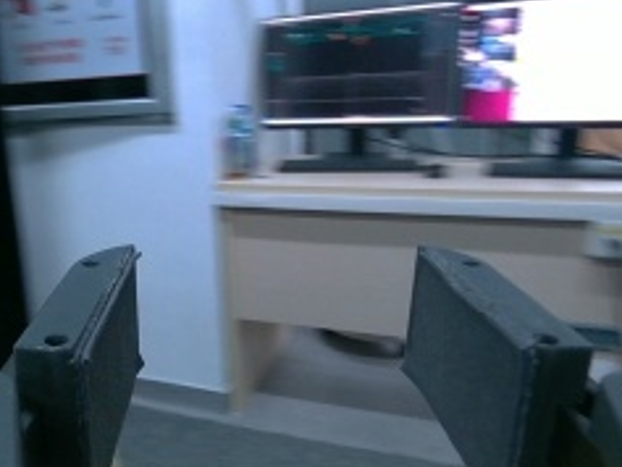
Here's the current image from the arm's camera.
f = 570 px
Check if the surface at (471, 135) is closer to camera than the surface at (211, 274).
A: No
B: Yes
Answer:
A
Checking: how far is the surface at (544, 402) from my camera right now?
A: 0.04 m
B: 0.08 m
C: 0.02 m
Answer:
B
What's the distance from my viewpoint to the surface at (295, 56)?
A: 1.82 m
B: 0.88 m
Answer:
A
